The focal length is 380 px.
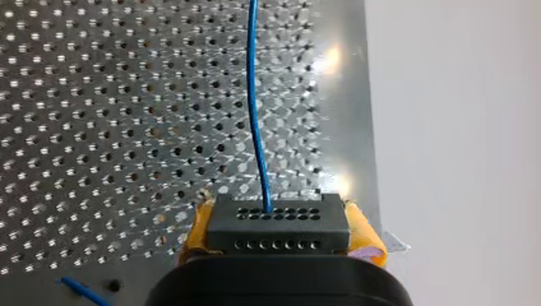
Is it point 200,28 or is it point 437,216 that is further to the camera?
point 437,216

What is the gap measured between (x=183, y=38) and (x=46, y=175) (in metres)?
0.172

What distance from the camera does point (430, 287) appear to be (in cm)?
40.7

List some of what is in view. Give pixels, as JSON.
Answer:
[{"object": "connector", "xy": [277, 221]}, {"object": "blue cable", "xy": [254, 115]}]

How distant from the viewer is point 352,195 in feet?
1.237

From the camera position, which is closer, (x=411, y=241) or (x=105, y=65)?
(x=105, y=65)

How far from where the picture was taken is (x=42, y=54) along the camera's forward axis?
33.7 cm

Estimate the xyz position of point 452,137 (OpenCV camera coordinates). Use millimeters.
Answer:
(187, -28, 401)

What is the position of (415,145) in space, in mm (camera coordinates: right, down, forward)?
(147, -18, 397)

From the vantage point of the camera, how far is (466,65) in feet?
1.315

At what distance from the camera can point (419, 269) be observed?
40.5 cm

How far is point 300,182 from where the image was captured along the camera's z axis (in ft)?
1.212

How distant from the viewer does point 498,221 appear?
0.411 m

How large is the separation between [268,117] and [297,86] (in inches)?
1.66

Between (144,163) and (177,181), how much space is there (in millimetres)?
34

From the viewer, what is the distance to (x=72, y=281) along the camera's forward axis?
339 mm

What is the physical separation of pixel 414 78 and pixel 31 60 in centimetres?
35.9
